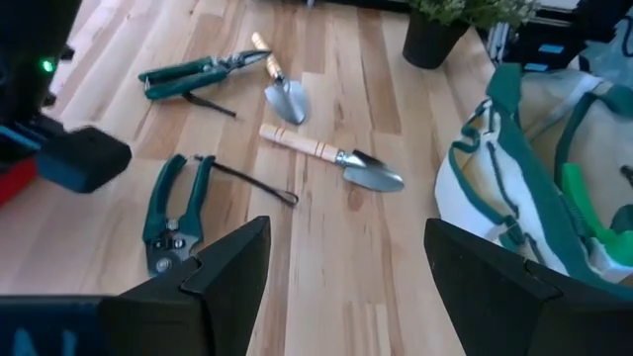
**how far past pixel (521, 165) is pixel (529, 75), depth-wise
Answer in a sentence.**
It's 6.6 centimetres deeper.

**I'd like the distance from the camera to pixel (207, 19). Tell me briefly.**
50.4 centimetres.

**depth of pixel (322, 290)
Tell me briefly.**
28.9 centimetres or so.

**please estimate depth for pixel (63, 184)
Answer in a sentence.**
The depth is 22.7 centimetres.

